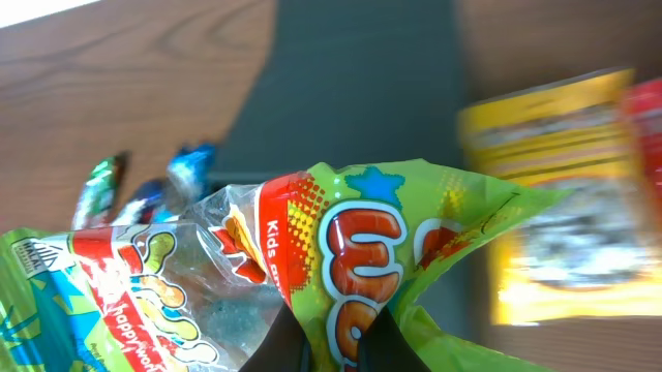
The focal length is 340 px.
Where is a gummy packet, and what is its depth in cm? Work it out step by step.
Location: (575, 264)
Opposite edges: (544, 86), (579, 315)
Size in pixels = √((579 - 544)² + (315 - 86)²) = 232 px
Actual size ≈ 16.7 cm
Distance = focal length × actual size / size in pixels = 340 × 16.7 / 232 = 24.5 cm
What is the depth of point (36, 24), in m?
0.564
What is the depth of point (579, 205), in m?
0.230
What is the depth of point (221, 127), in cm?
38.2
